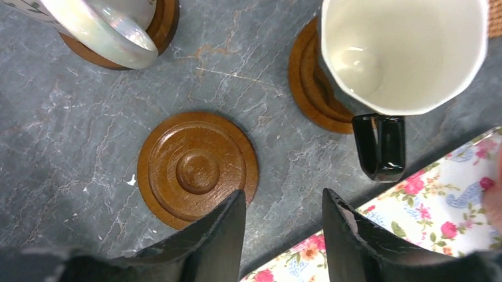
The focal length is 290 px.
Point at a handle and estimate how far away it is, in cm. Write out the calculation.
Pixel: (380, 146)
Edge pixels: (357, 149), (405, 147)
Size in pixels = √((405 − 357)² + (149 − 147)²) = 48 px
Real size ≈ 2.5 cm
Depth = focal length × real size / size in pixels = 290 × 2.5 / 48 = 15.1 cm
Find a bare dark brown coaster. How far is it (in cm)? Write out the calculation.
Pixel: (198, 162)
Edge pixels: (139, 185), (252, 145)
Size in pixels = √((252 − 139)² + (185 − 145)²) = 120 px
Real size ≈ 10.9 cm
Depth = focal length × real size / size in pixels = 290 × 10.9 / 120 = 26.3 cm
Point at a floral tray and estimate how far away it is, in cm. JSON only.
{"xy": [429, 209], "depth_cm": 26.1}
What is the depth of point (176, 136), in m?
0.26
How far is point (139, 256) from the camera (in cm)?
7.0
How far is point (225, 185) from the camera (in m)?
0.26
